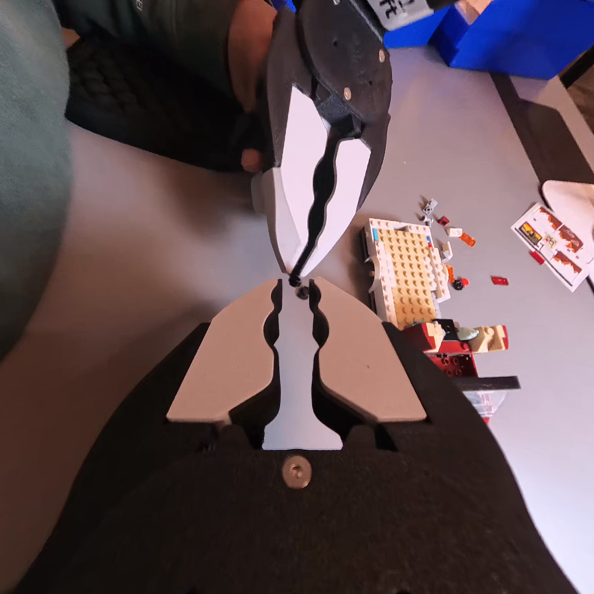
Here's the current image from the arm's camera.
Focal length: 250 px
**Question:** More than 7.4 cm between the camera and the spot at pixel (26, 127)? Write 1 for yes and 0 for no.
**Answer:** 1

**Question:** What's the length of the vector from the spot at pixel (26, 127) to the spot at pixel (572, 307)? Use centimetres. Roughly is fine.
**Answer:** About 49 cm

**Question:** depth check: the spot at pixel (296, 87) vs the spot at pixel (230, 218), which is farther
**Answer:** The spot at pixel (230, 218)

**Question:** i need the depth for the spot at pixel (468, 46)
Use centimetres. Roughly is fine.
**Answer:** About 37 cm

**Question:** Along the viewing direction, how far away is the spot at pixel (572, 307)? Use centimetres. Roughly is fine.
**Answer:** About 28 cm

